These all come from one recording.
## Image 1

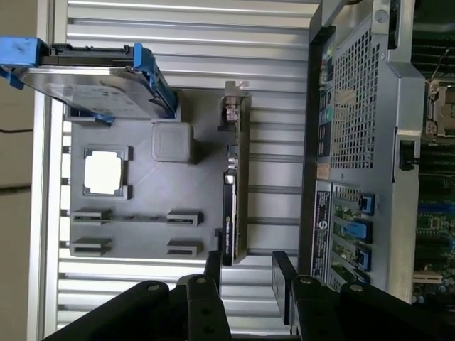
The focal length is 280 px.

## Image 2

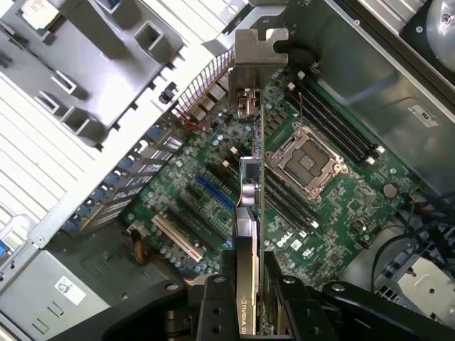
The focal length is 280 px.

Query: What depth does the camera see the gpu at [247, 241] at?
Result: 14.9 centimeters
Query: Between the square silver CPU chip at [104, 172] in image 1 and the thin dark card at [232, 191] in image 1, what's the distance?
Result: 15.9 centimeters
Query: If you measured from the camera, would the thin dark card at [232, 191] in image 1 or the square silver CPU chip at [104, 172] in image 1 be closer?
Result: The thin dark card
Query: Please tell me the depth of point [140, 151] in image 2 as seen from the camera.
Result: 27.5 centimeters
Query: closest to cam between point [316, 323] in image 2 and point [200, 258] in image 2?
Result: Point [316, 323] in image 2
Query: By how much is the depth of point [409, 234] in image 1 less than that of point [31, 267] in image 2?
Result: 6.4 centimeters
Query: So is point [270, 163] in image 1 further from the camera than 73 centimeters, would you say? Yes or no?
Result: No
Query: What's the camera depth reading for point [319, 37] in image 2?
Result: 30.2 centimeters
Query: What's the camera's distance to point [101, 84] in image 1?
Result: 21.5 centimeters
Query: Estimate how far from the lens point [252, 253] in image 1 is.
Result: 35.0 centimeters
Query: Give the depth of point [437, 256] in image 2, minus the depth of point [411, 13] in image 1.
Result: 16.7 centimeters
